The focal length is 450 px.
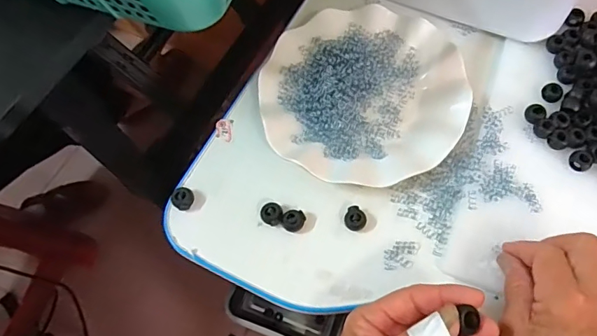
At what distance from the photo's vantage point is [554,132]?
36.3 cm

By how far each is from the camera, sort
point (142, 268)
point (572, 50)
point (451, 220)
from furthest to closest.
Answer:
1. point (142, 268)
2. point (572, 50)
3. point (451, 220)

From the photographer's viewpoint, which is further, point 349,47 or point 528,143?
point 349,47

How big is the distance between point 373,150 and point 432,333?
0.16m

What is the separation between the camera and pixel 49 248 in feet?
3.46

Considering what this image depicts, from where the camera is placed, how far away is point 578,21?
411mm

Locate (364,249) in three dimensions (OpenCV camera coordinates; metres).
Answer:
(0.055, 0.065, 0.358)

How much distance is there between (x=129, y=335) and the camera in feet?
3.20

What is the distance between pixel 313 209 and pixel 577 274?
199 mm

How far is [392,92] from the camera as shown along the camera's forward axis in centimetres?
41.0

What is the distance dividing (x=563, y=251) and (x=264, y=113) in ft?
0.85

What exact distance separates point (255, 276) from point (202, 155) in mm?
118

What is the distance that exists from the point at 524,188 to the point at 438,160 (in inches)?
2.90

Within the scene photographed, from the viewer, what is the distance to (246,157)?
0.40m

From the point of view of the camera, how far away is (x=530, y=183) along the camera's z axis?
0.35 metres

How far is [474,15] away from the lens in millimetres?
423

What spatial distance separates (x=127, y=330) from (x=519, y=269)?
882mm

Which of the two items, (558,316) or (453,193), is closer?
(558,316)

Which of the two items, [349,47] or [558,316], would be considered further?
[349,47]

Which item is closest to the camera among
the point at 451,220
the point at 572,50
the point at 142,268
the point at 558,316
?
the point at 558,316

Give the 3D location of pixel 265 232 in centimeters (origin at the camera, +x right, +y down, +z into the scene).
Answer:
(-2.5, 5.3, 37.5)

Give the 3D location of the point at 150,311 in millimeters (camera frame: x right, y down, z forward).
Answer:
(-306, 303, 995)

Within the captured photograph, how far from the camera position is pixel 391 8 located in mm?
466
